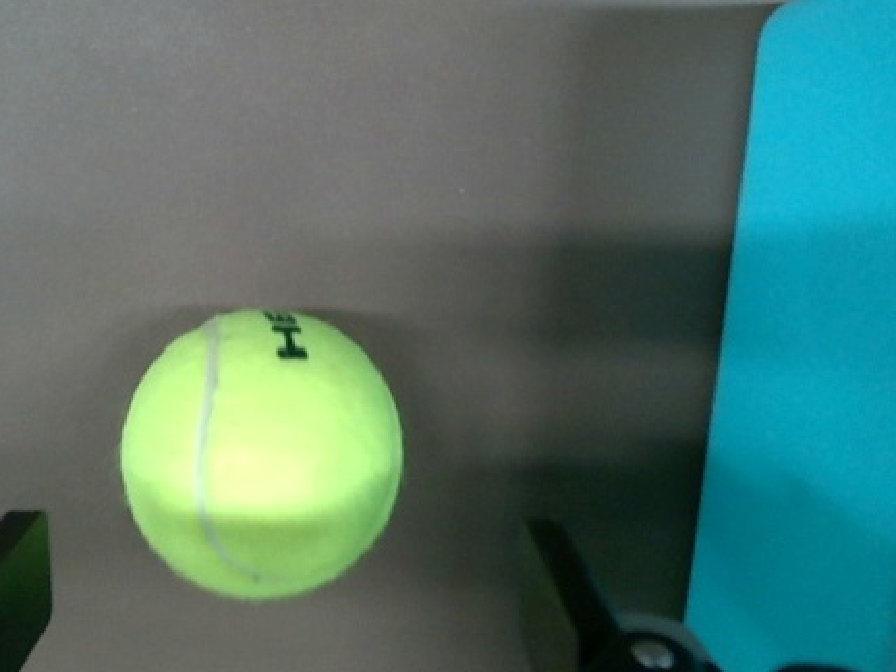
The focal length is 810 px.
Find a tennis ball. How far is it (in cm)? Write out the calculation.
Position in the image: (262, 436)
Endpoints: (261, 312), (261, 598)
Apparent size = 598 - 312 = 286 px
Physical size ≈ 6.1 cm
Depth = focal length × physical size / apparent size = 810 × 6.1 / 286 = 17.3 cm
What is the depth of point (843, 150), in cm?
17.2
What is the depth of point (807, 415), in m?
0.176
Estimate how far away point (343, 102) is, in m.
0.214
